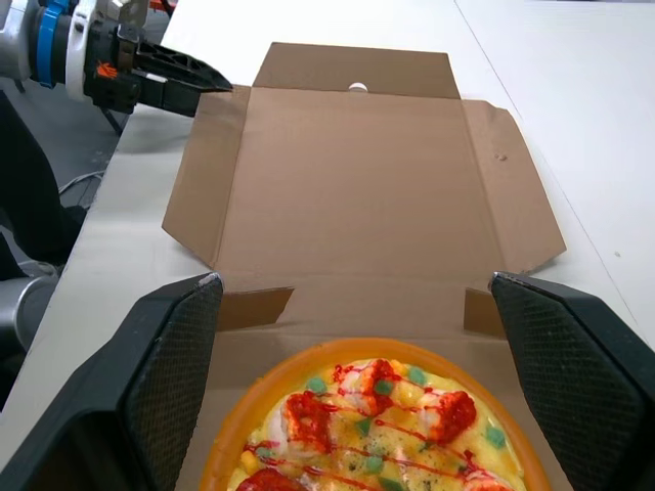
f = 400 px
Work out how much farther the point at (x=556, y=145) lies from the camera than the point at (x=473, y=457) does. The gap is 6.9 inches.
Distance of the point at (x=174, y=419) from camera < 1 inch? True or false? false
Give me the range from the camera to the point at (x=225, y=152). 13.3 inches or so.
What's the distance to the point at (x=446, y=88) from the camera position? Roughly 16.7 inches.
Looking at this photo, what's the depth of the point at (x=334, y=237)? 11.8 inches from the camera.
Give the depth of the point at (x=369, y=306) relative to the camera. I'd estimate 10.4 inches.
